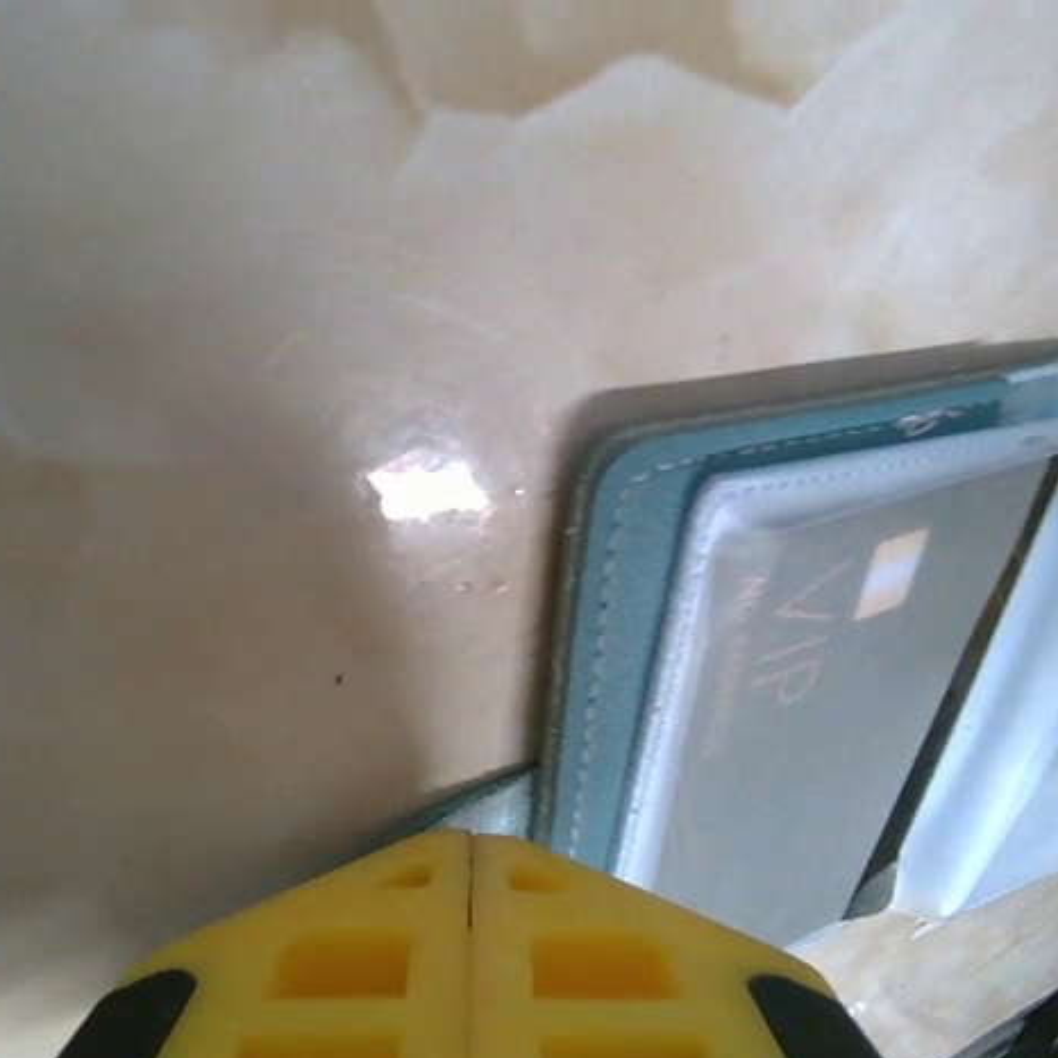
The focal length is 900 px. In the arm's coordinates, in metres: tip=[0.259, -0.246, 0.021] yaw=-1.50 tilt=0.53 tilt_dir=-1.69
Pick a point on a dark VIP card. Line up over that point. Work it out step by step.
Dark VIP card: at (843, 659)
Where the gripper would land: (439, 831)
Offset right in the image: about 0.054 m
Offset up in the image: about 0.009 m
Image right, in the arm's axes = (cos(yaw), sin(yaw)) = (cos(-1.50), sin(-1.50)) = (0.071, -0.997)
Image up, in the arm's axes = (-sin(yaw), cos(yaw)) = (0.997, 0.071)
Move = offset right * image right + offset up * image up = 0.054 * (0.071, -0.997) + 0.009 * (0.997, 0.071) = (0.013, -0.053) m
New position = tip + move = (0.259, -0.246) + (0.013, -0.053) = (0.272, -0.299) m
Length of the move = sqrt(0.013^2 + (-0.053)^2) = 0.055 m
Lined up before the move (within 0.02 m)? 0.055 >= 0.02, so no
